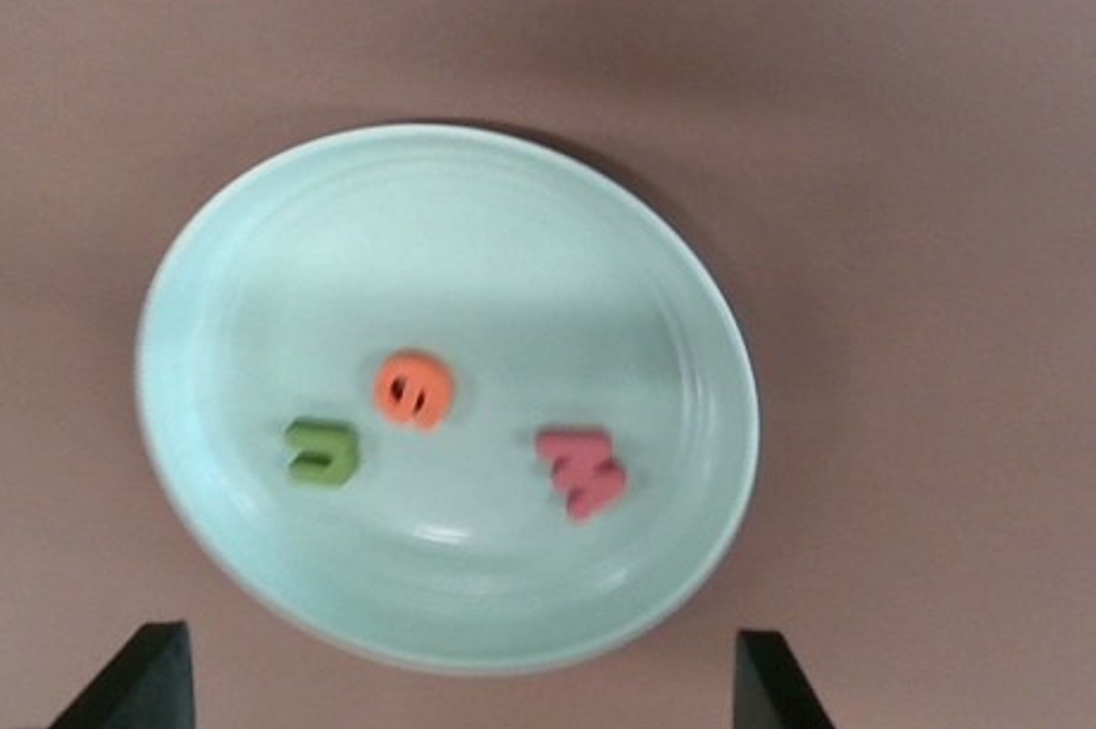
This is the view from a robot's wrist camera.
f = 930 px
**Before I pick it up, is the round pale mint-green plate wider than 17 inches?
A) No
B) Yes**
A)

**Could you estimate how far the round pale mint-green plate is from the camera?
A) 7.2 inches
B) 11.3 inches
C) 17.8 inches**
B)

